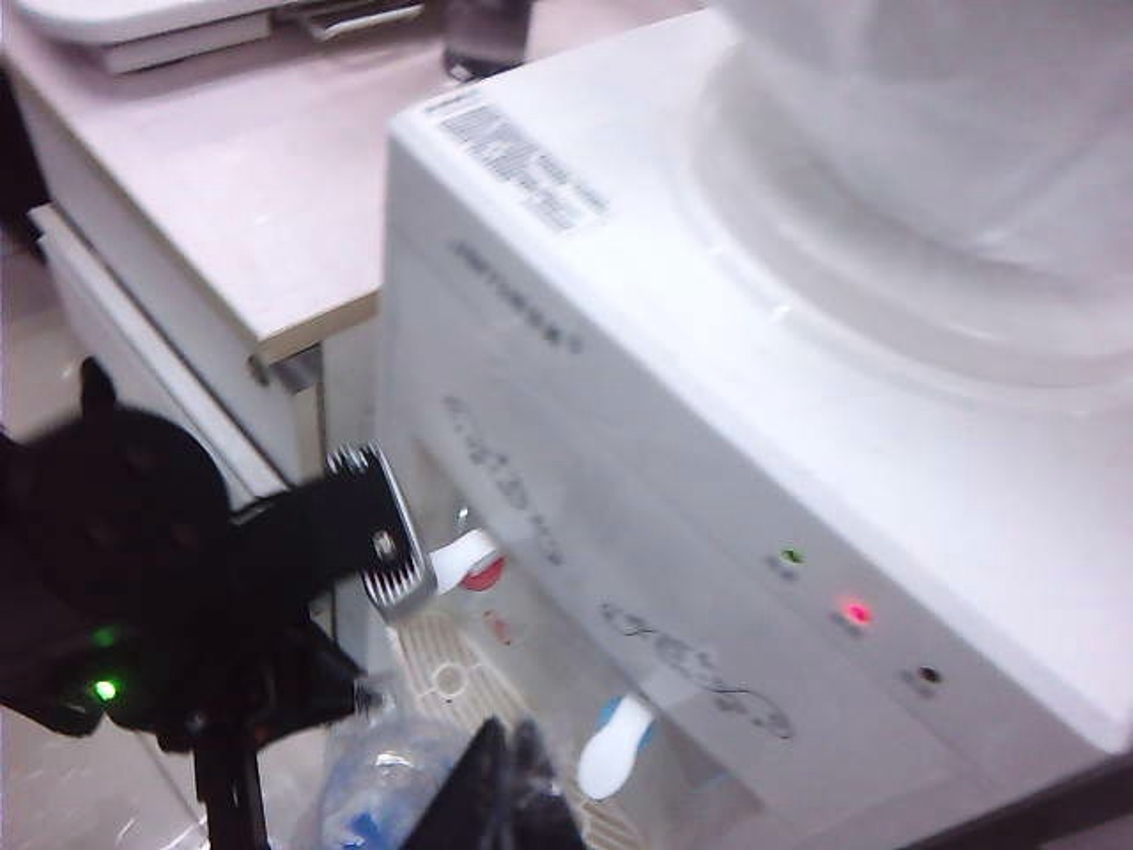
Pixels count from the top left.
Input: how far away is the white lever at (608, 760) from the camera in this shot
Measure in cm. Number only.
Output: 32.8
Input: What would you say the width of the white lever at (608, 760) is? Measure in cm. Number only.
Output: 1.9
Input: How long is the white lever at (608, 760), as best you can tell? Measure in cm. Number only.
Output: 4.5
